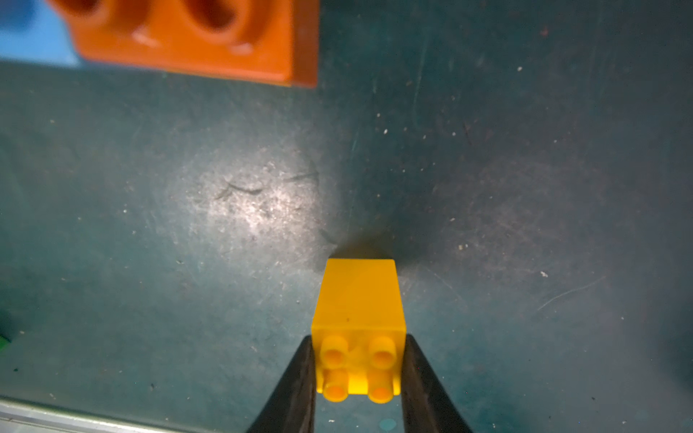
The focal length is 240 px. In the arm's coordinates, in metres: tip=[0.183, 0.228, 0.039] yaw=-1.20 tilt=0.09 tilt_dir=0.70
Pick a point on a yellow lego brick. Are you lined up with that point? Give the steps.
Yellow lego brick: at (359, 327)
Where the gripper would land: (353, 351)
Offset right in the picture ≈ 0.002 m
Offset up in the picture ≈ 0.020 m
Picture right, in the arm's axes = (cos(yaw), sin(yaw)) = (cos(-1.20), sin(-1.20)) = (0.362, -0.932)
Picture up, in the arm's axes = (-sin(yaw), cos(yaw)) = (0.932, 0.362)
Move = offset right × picture right + offset up × picture up = 0.002 × (0.362, -0.932) + 0.020 × (0.932, 0.362) = (0.019, 0.005) m
Goal = tip + move = (0.183, 0.228) + (0.019, 0.005) = (0.202, 0.233) m
Distance to move = √(0.019² + 0.005²) = 0.01965 m
Lined up (within 0.02 m)? 0.01965 < 0.02, so yes
